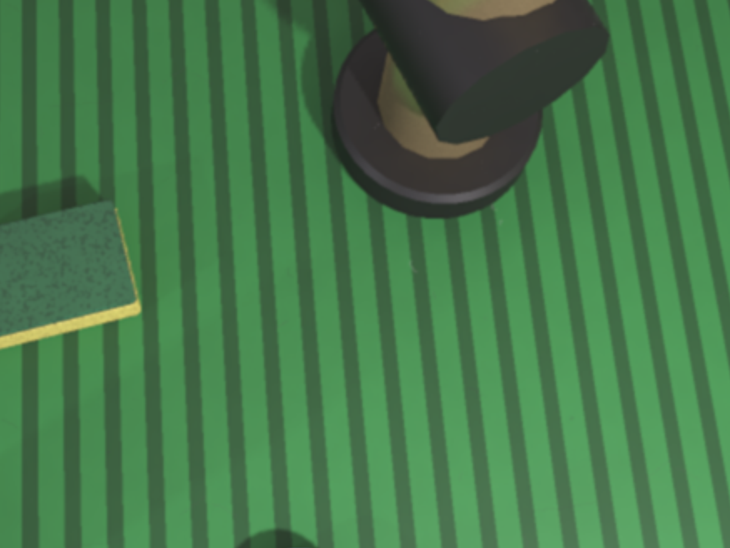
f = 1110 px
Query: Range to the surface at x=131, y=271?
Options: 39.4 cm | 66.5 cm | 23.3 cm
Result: 66.5 cm
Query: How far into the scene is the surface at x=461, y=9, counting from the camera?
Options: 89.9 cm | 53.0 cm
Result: 53.0 cm
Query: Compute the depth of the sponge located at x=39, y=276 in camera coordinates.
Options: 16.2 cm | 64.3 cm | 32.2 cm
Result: 64.3 cm
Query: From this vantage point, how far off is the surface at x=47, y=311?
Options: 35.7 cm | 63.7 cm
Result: 63.7 cm
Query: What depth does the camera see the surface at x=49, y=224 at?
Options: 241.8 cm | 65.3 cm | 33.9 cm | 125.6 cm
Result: 65.3 cm
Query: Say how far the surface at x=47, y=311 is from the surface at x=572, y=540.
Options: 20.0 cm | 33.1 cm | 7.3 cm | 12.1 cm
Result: 33.1 cm
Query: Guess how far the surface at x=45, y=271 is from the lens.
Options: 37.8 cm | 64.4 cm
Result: 64.4 cm
